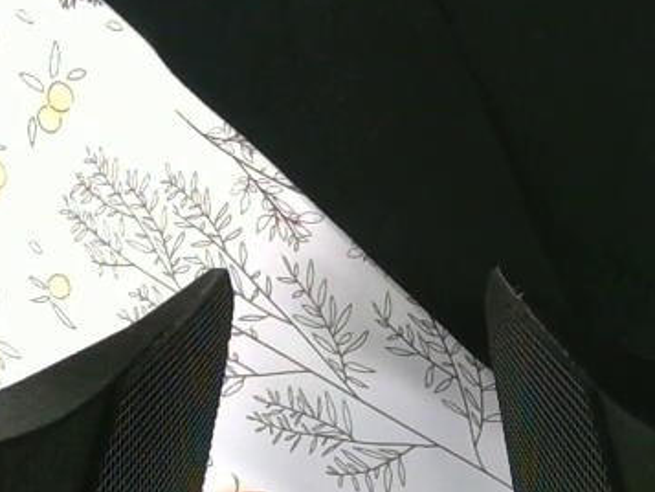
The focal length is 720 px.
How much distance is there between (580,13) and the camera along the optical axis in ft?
0.542

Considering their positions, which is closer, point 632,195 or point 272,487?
point 632,195

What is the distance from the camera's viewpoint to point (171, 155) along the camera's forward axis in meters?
0.209

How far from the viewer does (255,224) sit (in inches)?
7.99

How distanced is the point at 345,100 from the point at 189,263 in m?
0.067

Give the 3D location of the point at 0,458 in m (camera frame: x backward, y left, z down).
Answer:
(-0.060, 0.026, 0.017)

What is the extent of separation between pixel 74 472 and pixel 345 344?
128 millimetres

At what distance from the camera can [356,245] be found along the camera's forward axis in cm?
19.4

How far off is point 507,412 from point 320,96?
0.097 meters

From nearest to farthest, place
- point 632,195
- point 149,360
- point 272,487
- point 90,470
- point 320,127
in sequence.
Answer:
point 90,470 < point 149,360 < point 632,195 < point 320,127 < point 272,487

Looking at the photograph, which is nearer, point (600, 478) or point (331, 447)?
point (600, 478)

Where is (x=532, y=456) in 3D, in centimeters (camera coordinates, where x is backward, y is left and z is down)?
(-11.0, -3.1, 3.2)

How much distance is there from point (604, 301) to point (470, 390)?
0.041 meters

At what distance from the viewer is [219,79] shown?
198 mm

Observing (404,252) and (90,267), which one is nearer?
(404,252)

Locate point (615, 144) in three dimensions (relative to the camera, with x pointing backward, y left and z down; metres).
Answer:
(-0.167, -0.069, -0.024)

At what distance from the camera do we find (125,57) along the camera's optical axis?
0.688ft

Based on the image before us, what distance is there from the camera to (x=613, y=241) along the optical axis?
0.560 ft

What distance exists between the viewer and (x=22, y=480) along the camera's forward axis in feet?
0.209

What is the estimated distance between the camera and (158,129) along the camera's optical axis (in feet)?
0.687

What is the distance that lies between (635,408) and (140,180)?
0.166 m

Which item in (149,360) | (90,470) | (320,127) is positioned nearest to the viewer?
(90,470)

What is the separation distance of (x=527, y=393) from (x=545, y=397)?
11 millimetres
